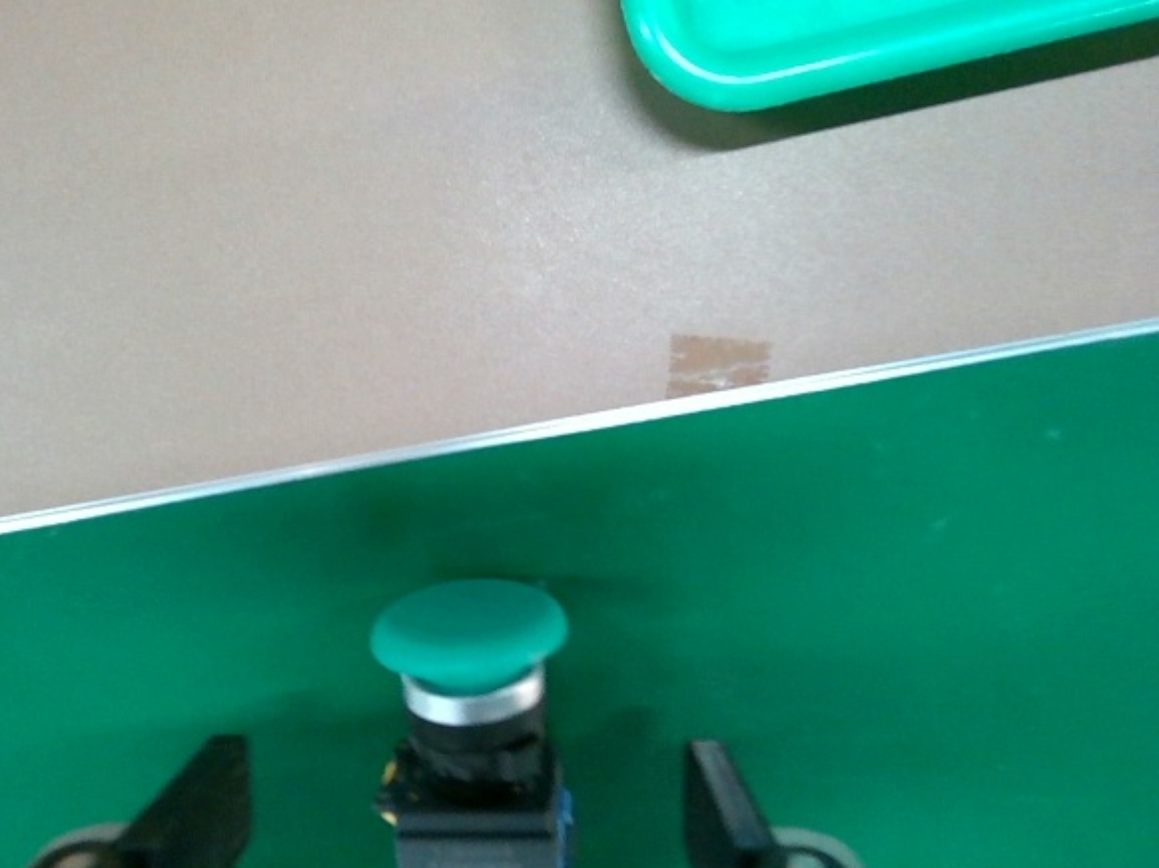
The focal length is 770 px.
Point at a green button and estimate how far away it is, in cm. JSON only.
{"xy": [465, 637], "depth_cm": 15.5}
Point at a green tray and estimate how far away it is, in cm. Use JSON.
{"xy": [727, 54], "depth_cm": 20.6}
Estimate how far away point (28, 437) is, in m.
0.244
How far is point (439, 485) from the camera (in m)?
0.167
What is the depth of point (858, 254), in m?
0.222
